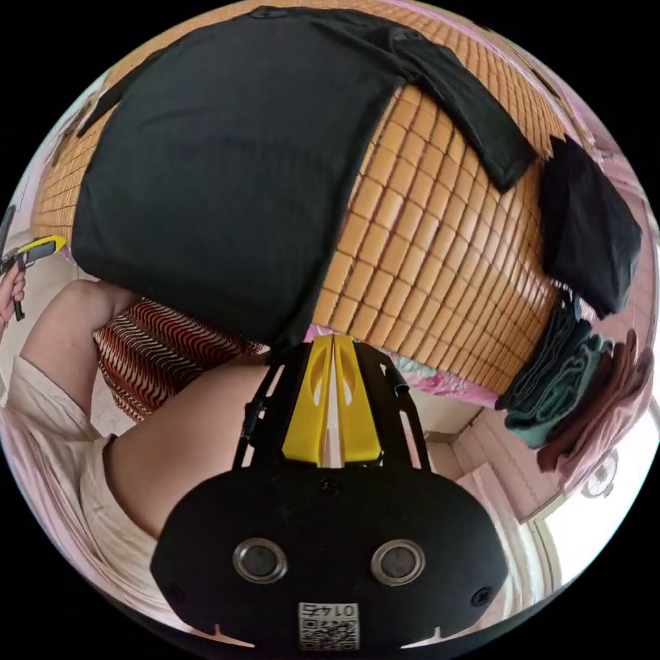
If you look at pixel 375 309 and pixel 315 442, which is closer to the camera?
pixel 315 442

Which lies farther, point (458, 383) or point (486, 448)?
point (486, 448)

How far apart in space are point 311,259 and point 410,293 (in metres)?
0.127

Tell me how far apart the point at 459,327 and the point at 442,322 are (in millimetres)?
38

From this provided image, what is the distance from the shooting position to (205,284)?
0.208 m

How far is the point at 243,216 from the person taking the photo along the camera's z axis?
6.94 inches

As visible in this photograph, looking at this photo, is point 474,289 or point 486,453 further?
point 486,453

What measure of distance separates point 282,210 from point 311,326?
139mm

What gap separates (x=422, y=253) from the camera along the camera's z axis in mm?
204

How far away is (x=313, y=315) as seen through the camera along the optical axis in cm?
23.0

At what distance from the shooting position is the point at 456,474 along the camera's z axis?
1.258 meters

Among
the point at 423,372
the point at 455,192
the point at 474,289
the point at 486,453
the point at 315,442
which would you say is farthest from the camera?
the point at 486,453

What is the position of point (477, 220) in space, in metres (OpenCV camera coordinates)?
(0.194, -0.155, 0.185)

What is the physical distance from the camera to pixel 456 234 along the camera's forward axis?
19.5 centimetres

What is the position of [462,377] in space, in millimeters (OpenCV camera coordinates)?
(233, 71, 293)

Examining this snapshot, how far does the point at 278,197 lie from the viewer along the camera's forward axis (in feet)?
0.561

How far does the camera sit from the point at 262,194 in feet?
0.551

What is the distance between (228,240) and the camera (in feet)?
0.614

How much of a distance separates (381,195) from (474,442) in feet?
6.620

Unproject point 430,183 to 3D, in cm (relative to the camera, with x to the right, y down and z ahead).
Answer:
(11.7, -18.1, 16.7)

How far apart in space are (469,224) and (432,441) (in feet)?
5.948

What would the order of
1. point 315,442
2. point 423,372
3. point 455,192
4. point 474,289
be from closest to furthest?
1. point 315,442
2. point 455,192
3. point 474,289
4. point 423,372

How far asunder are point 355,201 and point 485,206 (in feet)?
0.609
